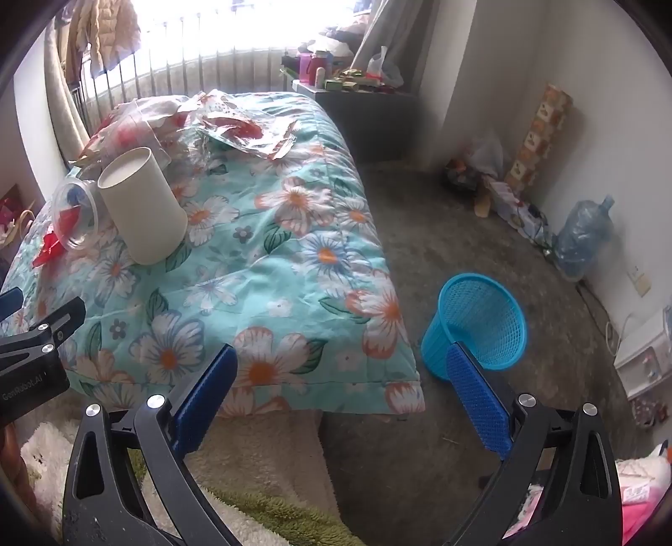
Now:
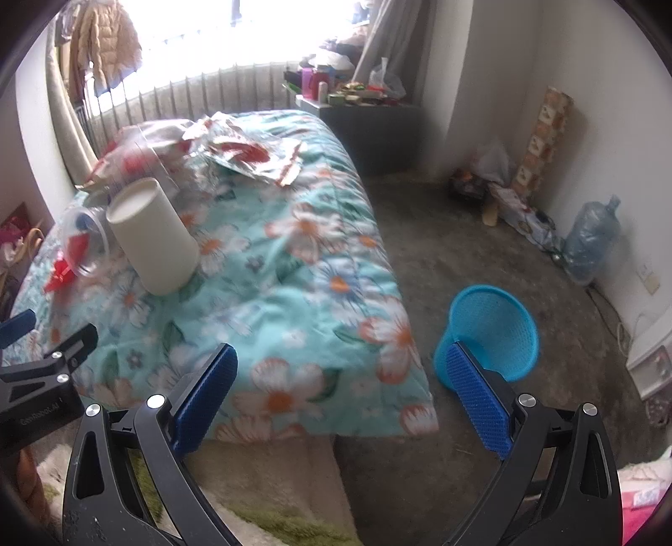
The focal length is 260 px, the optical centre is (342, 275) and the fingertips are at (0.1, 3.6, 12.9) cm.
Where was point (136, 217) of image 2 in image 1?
[127, 182]
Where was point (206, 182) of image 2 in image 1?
[199, 156]
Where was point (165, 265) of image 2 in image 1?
[153, 234]
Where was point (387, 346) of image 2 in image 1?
[374, 319]
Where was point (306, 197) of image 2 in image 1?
[298, 171]
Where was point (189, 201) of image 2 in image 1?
[180, 174]
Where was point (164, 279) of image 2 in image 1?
[151, 249]
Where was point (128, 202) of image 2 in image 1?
[120, 170]
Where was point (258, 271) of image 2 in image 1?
[246, 241]
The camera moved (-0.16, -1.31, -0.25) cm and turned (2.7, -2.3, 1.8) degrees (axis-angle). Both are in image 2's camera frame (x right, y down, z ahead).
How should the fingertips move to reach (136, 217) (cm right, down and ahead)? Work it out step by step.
Match in image 1: (127, 182)
Lens distortion: too large to triangulate
Estimated depth ≈ 13.6 cm
Right of the camera ≈ -14.5 cm
Down from the camera ≈ -4.1 cm
From the fingertips = (right, down, depth) − fingertips = (-14.5, -4.1, 13.6) − (0.1, 3.6, 12.9) = (-14.6, -7.7, 0.7) cm
Between the fingers? no
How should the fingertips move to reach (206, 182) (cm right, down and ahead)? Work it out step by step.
Match in image 1: (199, 156)
Lens distortion: too large to triangulate
Estimated depth ≈ 27.1 cm
Right of the camera ≈ -16.6 cm
Down from the camera ≈ -11.4 cm
From the fingertips = (right, down, depth) − fingertips = (-16.6, -11.4, 27.1) − (0.1, 3.6, 12.9) = (-16.7, -15.0, 14.2) cm
Between the fingers? no
